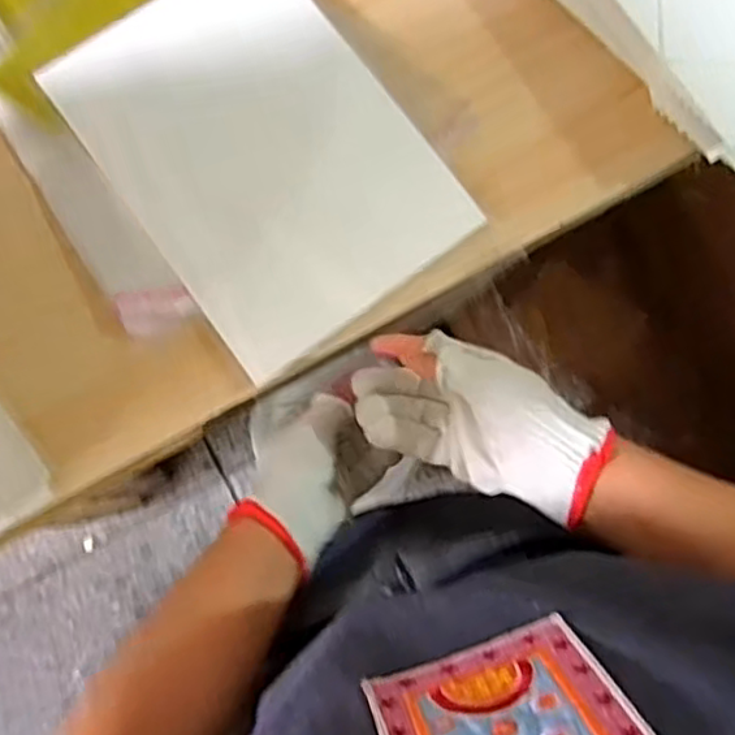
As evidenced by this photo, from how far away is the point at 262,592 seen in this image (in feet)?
1.506

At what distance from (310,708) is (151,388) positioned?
300 millimetres

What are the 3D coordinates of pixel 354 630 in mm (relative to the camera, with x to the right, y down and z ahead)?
(-6, 113, 351)

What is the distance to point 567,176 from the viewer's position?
0.585 m

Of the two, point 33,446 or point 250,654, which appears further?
point 33,446

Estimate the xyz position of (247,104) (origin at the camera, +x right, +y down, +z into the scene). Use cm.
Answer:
(-9.2, -20.2, 58.8)

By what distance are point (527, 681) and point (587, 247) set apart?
1.139 metres

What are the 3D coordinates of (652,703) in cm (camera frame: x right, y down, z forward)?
(9.2, 10.8, 26.4)

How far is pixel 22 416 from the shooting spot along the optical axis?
0.547m

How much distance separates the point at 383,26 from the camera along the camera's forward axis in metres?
0.603

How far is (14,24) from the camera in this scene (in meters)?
0.579

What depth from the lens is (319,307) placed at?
0.590m

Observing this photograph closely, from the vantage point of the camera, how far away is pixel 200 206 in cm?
58.3

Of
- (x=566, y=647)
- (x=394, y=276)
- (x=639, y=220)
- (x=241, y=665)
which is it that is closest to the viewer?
(x=566, y=647)

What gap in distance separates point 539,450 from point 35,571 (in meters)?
1.118

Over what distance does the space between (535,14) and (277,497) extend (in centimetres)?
41.6

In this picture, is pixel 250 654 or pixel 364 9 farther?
pixel 364 9

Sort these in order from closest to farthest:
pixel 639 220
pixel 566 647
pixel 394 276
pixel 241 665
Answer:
pixel 566 647, pixel 241 665, pixel 394 276, pixel 639 220

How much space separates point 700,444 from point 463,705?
116.3cm

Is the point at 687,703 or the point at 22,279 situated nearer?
the point at 687,703

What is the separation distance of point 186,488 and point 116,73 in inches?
34.71

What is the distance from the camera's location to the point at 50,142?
0.571 metres

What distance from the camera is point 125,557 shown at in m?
1.342
